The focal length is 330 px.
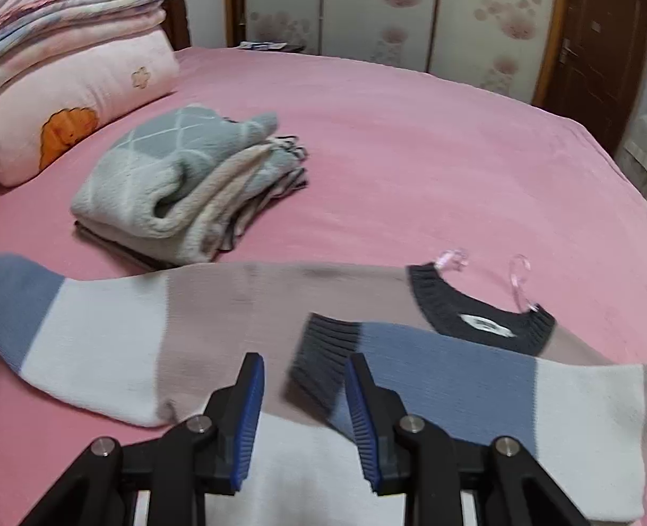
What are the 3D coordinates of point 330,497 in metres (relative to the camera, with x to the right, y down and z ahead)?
(0.007, 0.152, 0.172)

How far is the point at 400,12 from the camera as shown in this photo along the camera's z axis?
4.783 ft

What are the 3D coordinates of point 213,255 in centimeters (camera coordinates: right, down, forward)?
(-12.2, -1.0, 34.9)

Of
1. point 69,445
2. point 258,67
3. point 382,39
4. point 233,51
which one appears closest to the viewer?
point 69,445

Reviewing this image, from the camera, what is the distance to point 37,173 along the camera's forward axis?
0.481 metres

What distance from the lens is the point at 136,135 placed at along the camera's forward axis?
0.353 meters

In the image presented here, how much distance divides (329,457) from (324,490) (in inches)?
0.94

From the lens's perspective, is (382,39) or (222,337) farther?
(382,39)

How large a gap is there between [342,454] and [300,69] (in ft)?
3.890

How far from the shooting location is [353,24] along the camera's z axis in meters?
1.607

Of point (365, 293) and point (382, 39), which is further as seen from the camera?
point (382, 39)

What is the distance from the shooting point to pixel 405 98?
816 millimetres

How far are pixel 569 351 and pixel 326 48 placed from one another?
2127 millimetres

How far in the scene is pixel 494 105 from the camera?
0.921m

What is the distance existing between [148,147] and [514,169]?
623mm

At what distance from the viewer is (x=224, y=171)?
0.997 feet

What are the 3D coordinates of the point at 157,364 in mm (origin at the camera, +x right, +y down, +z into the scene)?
(-133, 81, 228)

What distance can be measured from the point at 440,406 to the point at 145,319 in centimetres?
25.8

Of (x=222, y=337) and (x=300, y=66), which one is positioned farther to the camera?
(x=300, y=66)

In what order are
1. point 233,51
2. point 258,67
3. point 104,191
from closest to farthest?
point 104,191 → point 258,67 → point 233,51

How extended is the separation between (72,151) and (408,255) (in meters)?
0.729

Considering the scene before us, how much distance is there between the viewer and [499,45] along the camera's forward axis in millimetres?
1370

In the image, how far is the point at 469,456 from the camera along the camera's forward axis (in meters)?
0.067
